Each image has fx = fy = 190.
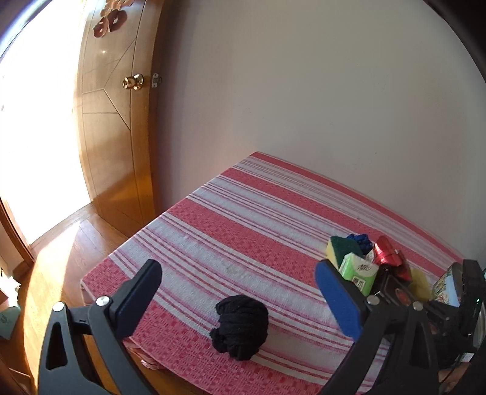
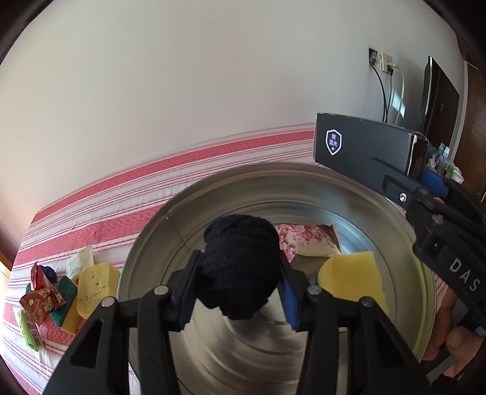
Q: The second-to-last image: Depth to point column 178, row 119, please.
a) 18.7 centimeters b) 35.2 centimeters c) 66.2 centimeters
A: c) 66.2 centimeters
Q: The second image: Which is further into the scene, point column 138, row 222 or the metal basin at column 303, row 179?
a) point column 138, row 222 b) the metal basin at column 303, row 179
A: a) point column 138, row 222
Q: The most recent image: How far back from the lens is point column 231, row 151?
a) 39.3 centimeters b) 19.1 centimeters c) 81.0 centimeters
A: a) 39.3 centimeters
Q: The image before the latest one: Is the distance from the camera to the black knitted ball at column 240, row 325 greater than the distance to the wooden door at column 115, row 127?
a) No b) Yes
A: a) No
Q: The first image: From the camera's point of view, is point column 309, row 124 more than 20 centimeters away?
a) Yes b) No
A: a) Yes
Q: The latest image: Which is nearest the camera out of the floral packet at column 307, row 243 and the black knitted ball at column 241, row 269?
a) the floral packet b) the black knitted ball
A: b) the black knitted ball
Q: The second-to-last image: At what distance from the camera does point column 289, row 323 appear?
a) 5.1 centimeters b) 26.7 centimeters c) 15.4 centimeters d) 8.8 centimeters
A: c) 15.4 centimeters
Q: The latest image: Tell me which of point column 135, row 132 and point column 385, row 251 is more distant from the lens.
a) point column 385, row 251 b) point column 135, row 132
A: b) point column 135, row 132
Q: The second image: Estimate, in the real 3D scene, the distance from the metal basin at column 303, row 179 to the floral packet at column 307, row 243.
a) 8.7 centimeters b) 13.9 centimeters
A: a) 8.7 centimeters
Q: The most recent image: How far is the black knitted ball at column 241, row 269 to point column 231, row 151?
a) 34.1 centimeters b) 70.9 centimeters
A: a) 34.1 centimeters
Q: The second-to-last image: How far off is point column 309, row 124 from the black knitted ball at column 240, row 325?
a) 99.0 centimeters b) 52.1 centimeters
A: b) 52.1 centimeters
